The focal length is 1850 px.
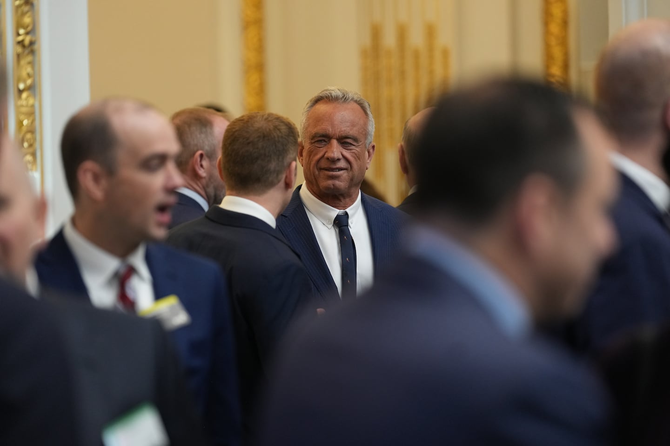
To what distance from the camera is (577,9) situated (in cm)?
1358

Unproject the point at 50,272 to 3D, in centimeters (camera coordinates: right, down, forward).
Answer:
(-71, 12, 458)

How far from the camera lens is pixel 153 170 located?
15.6ft

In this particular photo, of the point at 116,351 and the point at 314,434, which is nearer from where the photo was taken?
the point at 314,434

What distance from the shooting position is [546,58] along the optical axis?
13.8 metres

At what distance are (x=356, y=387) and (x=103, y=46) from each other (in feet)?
33.6

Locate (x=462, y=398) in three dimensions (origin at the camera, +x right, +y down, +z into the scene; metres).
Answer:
(0.15, 0.21, 2.21)

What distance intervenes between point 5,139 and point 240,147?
3.60m

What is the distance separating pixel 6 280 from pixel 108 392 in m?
0.66

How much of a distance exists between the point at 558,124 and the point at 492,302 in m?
0.32

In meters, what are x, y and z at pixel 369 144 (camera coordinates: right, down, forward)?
(0.16, -0.37, 8.79)

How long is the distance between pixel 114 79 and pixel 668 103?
8.06m

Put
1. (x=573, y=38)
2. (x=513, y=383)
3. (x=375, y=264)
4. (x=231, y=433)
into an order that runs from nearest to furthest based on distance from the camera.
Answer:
(x=513, y=383) < (x=231, y=433) < (x=375, y=264) < (x=573, y=38)

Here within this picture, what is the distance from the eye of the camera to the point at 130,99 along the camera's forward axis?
5098 mm

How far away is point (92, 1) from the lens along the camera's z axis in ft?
40.5

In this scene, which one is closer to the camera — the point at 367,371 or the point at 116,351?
the point at 367,371

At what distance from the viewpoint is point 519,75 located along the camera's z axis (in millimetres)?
2801

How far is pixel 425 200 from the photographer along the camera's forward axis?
268cm

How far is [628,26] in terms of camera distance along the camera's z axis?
5.01 metres

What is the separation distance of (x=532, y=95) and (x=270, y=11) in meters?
11.4

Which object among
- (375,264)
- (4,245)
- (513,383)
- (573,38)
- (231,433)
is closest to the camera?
(513,383)

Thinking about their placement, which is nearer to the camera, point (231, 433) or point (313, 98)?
point (231, 433)

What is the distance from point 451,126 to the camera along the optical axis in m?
2.59
